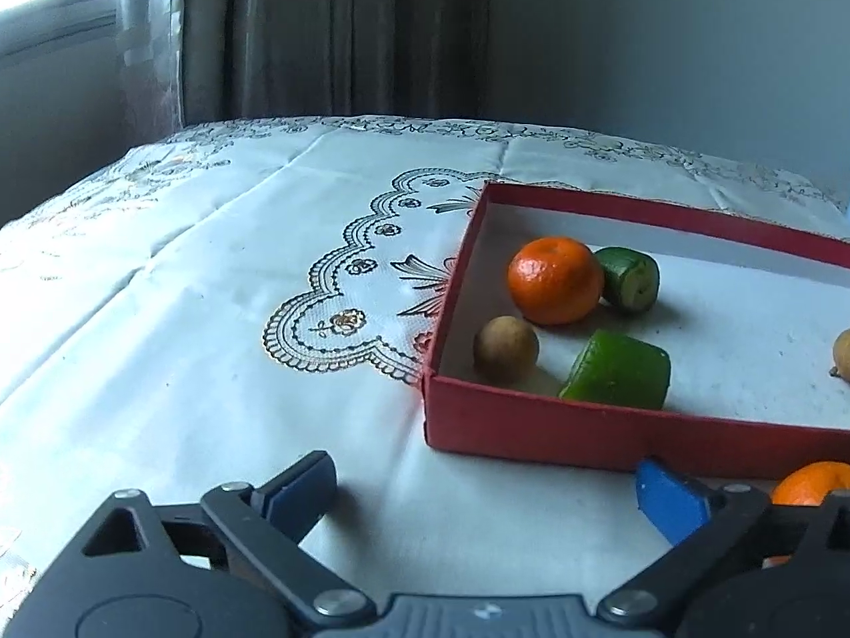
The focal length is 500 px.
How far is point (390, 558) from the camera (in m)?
0.13
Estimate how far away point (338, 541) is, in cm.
13.5
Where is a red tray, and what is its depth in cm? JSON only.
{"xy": [751, 311], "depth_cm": 25.4}
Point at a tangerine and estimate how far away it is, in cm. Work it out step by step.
Position in the image: (554, 278)
Edge pixels: (507, 281), (604, 281)
Size in the image = 604 − 507 = 97 px
Physical size ≈ 4.4 cm
Depth = focal length × physical size / size in the image = 500 × 4.4 / 97 = 22.7 cm
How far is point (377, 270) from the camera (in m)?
0.27
